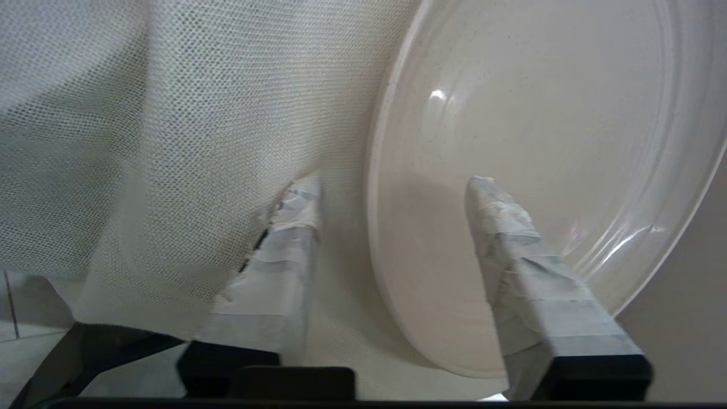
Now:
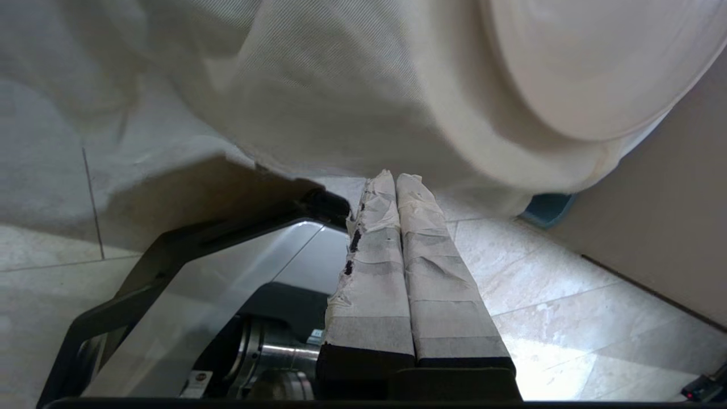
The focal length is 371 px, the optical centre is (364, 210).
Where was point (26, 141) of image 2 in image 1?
out of view
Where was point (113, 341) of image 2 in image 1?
out of view
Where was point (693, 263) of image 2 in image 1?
out of view
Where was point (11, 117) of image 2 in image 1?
out of view
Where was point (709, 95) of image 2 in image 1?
[662, 278]
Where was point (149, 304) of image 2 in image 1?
out of view
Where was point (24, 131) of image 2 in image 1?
out of view
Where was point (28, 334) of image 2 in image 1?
out of view
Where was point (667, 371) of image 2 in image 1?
out of view
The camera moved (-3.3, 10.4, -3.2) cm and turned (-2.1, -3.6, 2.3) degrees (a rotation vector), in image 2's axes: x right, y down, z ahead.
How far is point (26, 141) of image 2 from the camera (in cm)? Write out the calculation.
In image 1: out of view, so can't triangulate
Depth ~ 50.0 cm
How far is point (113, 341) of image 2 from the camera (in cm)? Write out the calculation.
In image 1: out of view, so can't triangulate
Depth ~ 42.4 cm
